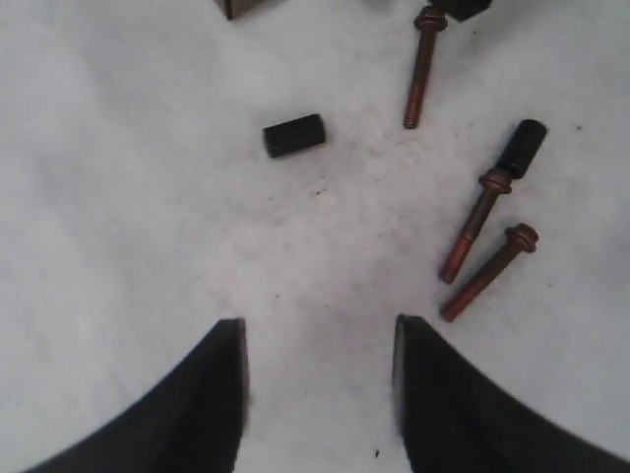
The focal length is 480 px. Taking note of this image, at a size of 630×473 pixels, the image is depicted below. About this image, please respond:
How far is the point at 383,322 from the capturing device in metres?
0.280

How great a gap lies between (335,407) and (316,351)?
0.106 feet

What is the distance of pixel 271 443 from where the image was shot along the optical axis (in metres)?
0.264

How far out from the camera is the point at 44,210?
26.0 cm

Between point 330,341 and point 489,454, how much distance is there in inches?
8.47

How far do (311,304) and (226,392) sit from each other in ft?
0.598

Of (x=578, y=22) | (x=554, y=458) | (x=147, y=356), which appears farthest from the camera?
(x=578, y=22)

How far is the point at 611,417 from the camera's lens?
0.296 metres

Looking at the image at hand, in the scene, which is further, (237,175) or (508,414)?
(237,175)

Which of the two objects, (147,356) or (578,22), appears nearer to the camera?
(147,356)

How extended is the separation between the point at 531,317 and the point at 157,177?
0.233 m

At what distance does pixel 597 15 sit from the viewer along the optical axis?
12.64 inches

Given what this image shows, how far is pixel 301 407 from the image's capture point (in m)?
0.268

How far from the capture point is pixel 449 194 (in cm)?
29.4

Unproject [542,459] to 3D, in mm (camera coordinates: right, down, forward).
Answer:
(29, 31, 62)

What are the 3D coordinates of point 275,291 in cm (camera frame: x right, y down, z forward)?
(-2.3, 4.3, 27.3)

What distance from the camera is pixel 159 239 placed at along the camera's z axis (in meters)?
0.267

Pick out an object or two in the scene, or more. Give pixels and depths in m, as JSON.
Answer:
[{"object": "bare bolt", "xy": [420, 70], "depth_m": 0.296}, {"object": "loose sleeve", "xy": [292, 135], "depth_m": 0.271}]
